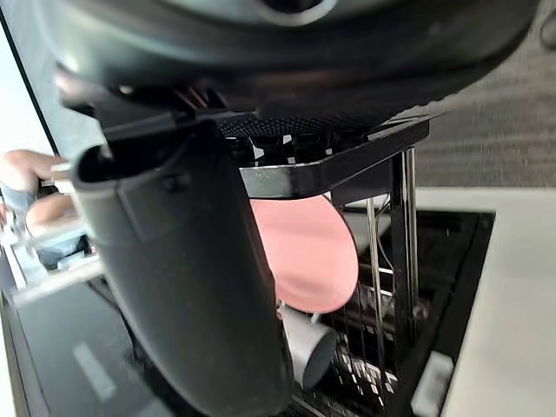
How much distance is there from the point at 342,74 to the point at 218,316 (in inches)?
2.26

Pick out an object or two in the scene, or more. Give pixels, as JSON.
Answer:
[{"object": "pale grey cup", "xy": [310, 350]}]

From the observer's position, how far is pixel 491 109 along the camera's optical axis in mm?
569

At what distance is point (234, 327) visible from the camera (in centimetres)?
6.4

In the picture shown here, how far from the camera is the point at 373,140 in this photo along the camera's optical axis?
10.0 cm

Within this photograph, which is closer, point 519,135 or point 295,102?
point 295,102

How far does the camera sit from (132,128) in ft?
0.167

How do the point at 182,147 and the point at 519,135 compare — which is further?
the point at 519,135

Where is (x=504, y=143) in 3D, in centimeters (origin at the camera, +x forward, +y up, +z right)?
(57.6, 15.5, 49.3)

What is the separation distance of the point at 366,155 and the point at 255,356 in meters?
0.077

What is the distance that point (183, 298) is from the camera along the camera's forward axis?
57 millimetres

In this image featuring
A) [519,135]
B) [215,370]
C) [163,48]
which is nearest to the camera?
[163,48]

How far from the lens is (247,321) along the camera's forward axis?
2.61 inches

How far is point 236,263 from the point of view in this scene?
0.062 m

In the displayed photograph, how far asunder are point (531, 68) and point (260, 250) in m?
0.728

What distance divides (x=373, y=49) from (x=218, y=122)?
4.3 centimetres

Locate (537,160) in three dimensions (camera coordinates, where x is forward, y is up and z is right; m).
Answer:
(0.551, 0.114, 0.546)

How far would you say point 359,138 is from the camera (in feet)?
0.319
